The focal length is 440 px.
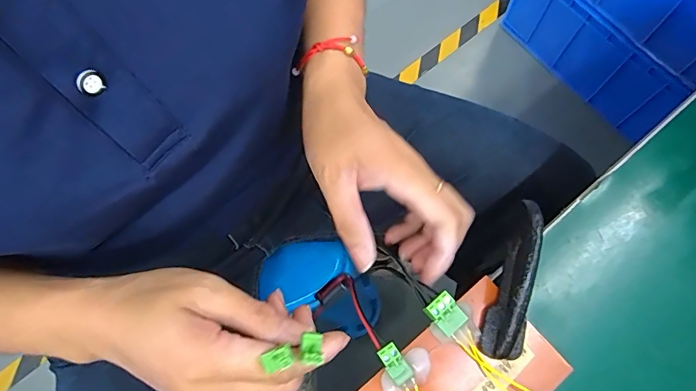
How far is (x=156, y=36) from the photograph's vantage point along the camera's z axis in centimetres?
20.4

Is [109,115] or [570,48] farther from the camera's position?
[570,48]

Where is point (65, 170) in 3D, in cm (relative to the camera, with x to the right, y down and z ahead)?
(-13.0, -1.1, 20.5)

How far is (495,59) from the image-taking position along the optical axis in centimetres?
125.7

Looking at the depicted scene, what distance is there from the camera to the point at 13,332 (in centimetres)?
25.9

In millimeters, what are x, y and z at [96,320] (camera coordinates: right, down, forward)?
(-145, 72, 253)

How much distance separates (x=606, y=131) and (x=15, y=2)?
3.972ft

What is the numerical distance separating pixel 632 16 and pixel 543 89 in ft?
1.043

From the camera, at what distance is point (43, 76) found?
0.183 meters

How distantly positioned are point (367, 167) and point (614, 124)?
3.384ft

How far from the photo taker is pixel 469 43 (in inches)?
51.12

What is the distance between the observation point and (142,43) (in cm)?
20.2

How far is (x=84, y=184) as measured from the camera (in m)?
0.213

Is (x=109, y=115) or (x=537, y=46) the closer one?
(x=109, y=115)

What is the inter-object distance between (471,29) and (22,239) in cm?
124.8

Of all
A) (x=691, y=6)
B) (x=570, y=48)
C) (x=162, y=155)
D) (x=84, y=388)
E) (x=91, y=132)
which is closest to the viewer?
(x=91, y=132)

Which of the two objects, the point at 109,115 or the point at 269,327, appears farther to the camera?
the point at 269,327

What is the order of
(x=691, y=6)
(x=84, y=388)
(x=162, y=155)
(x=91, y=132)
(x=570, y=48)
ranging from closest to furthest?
(x=91, y=132), (x=162, y=155), (x=84, y=388), (x=691, y=6), (x=570, y=48)

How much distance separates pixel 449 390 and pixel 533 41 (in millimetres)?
1115

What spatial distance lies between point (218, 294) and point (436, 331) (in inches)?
5.12

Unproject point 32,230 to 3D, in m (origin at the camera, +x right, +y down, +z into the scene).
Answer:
(-0.153, 0.017, 0.214)

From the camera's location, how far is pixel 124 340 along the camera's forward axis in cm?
24.1

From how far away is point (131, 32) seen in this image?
197mm
